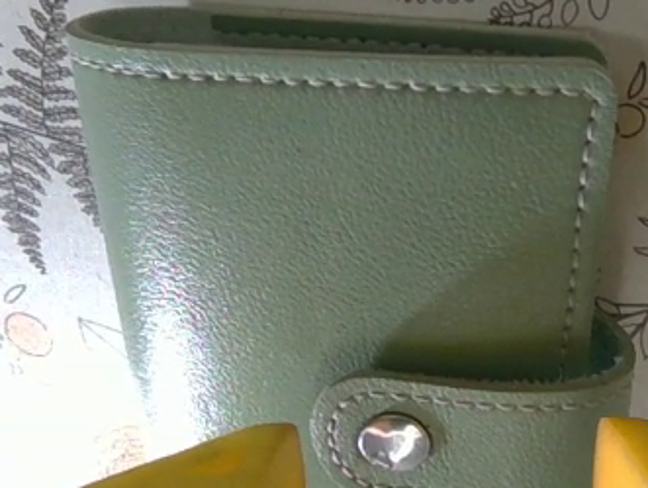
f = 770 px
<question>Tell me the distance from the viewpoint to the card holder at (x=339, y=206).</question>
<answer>That's 3.8 inches.</answer>
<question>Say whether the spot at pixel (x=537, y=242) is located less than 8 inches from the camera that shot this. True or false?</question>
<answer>True.</answer>
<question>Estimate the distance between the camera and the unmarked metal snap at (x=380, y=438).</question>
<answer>4.1 inches.</answer>
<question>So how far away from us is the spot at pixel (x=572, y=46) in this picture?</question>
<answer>Somewhere near 3.8 inches.</answer>
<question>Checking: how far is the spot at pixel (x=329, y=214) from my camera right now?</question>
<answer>I'd say 3.8 inches.</answer>
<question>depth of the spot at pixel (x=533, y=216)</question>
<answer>It's about 3.6 inches away.</answer>
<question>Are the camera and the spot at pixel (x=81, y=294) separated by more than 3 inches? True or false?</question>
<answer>True.</answer>
